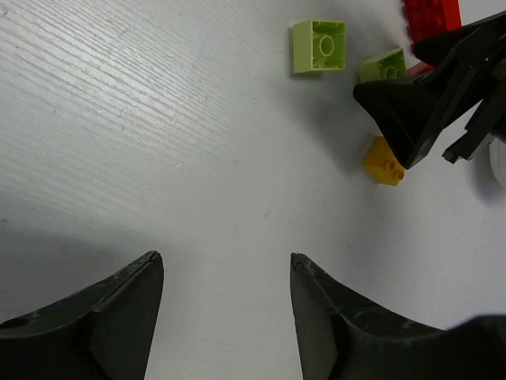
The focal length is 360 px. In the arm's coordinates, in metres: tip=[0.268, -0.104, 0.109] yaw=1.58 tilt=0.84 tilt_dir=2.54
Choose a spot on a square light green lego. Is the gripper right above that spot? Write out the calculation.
Square light green lego: at (318, 38)
Where the gripper would land: (149, 217)
Offset right in the picture: about 0.116 m
Offset up in the picture: about 0.116 m
Picture right, in the arm's axes = (cos(yaw), sin(yaw)) = (cos(1.58), sin(1.58)) = (-0.009, 1.000)
Picture up, in the arm's axes = (-sin(yaw), cos(yaw)) = (-1.000, -0.009)
Move = offset right * picture right + offset up * picture up = 0.116 * (-0.009, 1.000) + 0.116 * (-1.000, -0.009) = (-0.117, 0.115) m
Target = tip + move = (0.268, -0.104) + (-0.117, 0.115) = (0.151, 0.011) m
Length of the move = sqrt((-0.117)^2 + 0.115^2) = 0.164 m
Lined up (within 0.02 m)? 0.164 >= 0.02, so no
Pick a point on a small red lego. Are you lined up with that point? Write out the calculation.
Small red lego: at (431, 17)
Where the gripper would land: (149, 217)
Offset right in the picture: about 0.230 m
Offset up in the picture: about 0.145 m
Picture right, in the arm's axes = (cos(yaw), sin(yaw)) = (cos(1.58), sin(1.58)) = (-0.009, 1.000)
Picture up, in the arm's axes = (-sin(yaw), cos(yaw)) = (-1.000, -0.009)
Move = offset right * picture right + offset up * picture up = 0.230 * (-0.009, 1.000) + 0.145 * (-1.000, -0.009) = (-0.147, 0.229) m
Target = tip + move = (0.268, -0.104) + (-0.147, 0.229) = (0.121, 0.125) m
Length of the move = sqrt((-0.147)^2 + 0.229^2) = 0.272 m
Lined up (within 0.02 m)? 0.272 >= 0.02, so no
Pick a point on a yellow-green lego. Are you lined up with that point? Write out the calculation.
Yellow-green lego: at (386, 65)
Where the gripper would land: (149, 217)
Offset right in the picture: about 0.188 m
Offset up in the picture: about 0.105 m
Picture right, in the arm's axes = (cos(yaw), sin(yaw)) = (cos(1.58), sin(1.58)) = (-0.009, 1.000)
Picture up, in the arm's axes = (-sin(yaw), cos(yaw)) = (-1.000, -0.009)
Move = offset right * picture right + offset up * picture up = 0.188 * (-0.009, 1.000) + 0.105 * (-1.000, -0.009) = (-0.107, 0.187) m
Target = tip + move = (0.268, -0.104) + (-0.107, 0.187) = (0.161, 0.083) m
Length of the move = sqrt((-0.107)^2 + 0.187^2) = 0.215 m
Lined up (within 0.02 m)? 0.215 >= 0.02, so no
